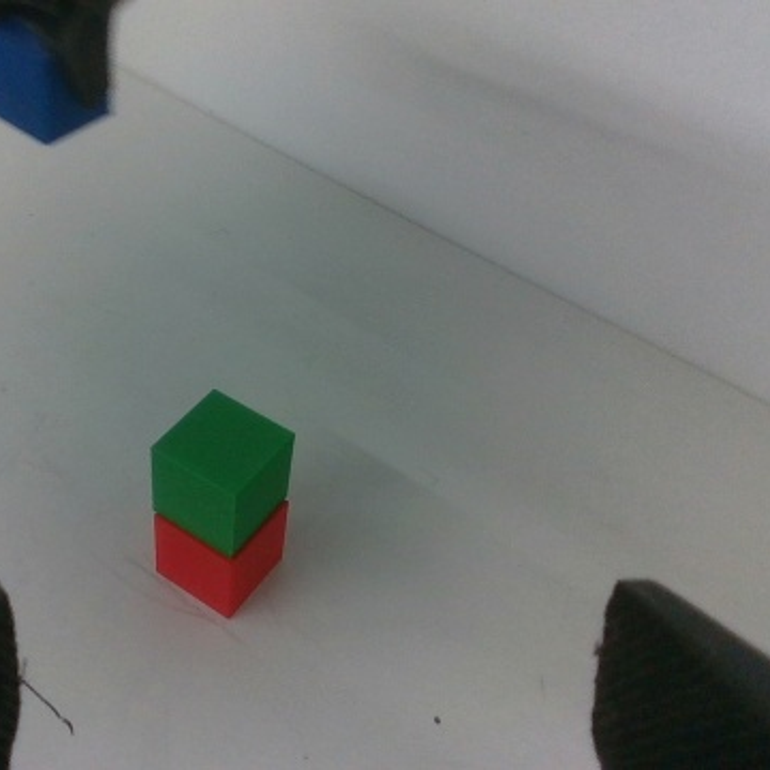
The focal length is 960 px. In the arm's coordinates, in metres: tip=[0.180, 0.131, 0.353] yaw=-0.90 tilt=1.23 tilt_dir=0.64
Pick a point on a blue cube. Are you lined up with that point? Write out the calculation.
Blue cube: at (41, 80)
Going straight down, the gripper lands: below the image
Offset right in the image ≈ -0.108 m
Offset up in the image ≈ 0.396 m
Image right, in the arm's axes = (cos(yaw), sin(yaw)) = (cos(-0.90), sin(-0.90)) = (0.622, -0.783)
Image up, in the arm's axes = (-sin(yaw), cos(yaw)) = (0.783, 0.622)
Move = offset right · image right + offset up · image up = -0.108 · (0.622, -0.783) + 0.396 · (0.783, 0.622) = (0.243, 0.331) m
Goal = tip + move = (0.180, 0.131) + (0.243, 0.331) = (0.423, 0.462) m
Length of the move = √(0.243² + 0.331²) = 0.411 m
Lined up (within 0.02 m)? 0.411 ≥ 0.02, so no
